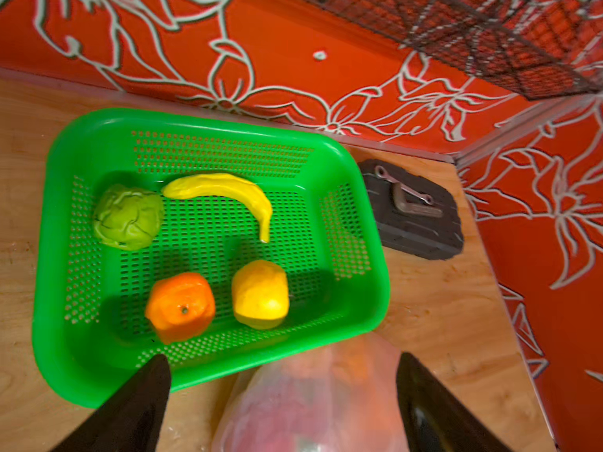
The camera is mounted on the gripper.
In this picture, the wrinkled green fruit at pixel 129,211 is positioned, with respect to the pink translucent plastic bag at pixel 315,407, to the left.
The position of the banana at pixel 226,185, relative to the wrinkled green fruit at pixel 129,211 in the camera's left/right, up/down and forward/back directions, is 8.2 cm to the right, 3.7 cm up and 9.8 cm forward.
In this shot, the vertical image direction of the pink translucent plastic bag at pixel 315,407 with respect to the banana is down.
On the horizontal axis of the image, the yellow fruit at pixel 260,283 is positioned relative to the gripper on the left.
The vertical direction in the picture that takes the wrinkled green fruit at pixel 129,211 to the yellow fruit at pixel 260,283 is down.
